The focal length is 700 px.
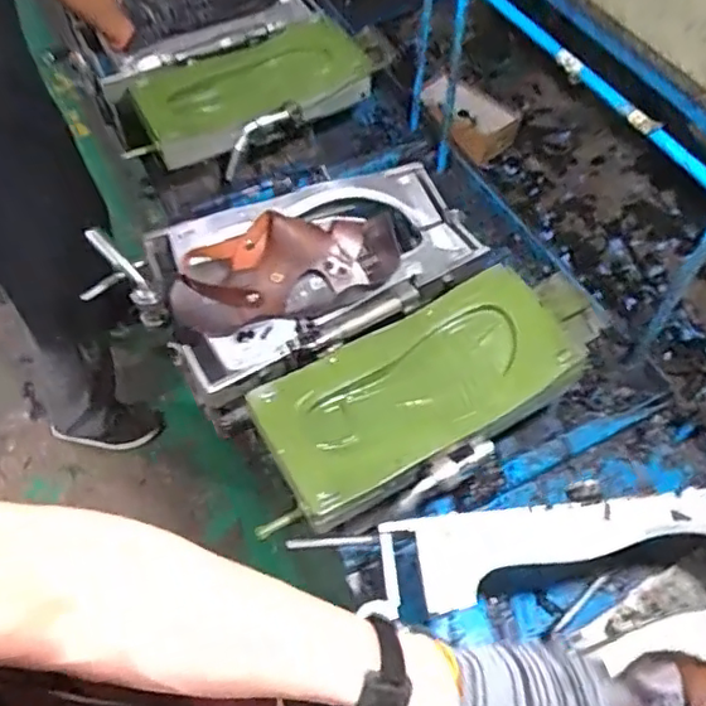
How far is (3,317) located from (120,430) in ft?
2.079

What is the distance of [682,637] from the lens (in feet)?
2.208

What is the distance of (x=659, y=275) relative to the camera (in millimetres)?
2049

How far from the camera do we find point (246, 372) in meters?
0.853

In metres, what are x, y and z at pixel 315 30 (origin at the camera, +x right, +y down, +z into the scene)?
(-0.064, -0.554, 1.194)

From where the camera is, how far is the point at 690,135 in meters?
1.803

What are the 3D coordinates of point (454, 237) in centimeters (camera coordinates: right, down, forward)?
(14.0, -16.0, 97.3)

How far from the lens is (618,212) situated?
2250 millimetres

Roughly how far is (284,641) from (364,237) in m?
0.567

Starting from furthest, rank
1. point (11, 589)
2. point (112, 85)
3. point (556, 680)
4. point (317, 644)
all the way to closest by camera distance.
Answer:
point (112, 85)
point (556, 680)
point (317, 644)
point (11, 589)

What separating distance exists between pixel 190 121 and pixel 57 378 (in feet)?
3.029

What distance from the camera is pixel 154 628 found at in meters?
0.403

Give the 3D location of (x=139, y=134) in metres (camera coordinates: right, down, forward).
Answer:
(-0.387, -0.396, 1.251)

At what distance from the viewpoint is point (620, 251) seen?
2.101 metres

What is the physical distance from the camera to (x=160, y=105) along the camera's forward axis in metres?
1.163

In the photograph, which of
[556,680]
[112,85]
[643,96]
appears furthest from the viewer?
[643,96]

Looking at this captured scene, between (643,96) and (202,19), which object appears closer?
(202,19)

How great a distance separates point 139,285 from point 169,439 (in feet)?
3.314

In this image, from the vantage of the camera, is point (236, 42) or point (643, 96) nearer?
point (236, 42)

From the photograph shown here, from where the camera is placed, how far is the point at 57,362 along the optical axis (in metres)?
1.832

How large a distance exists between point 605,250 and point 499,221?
3.487ft

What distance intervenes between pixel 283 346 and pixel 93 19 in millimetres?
643

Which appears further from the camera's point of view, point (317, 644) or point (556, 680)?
point (556, 680)
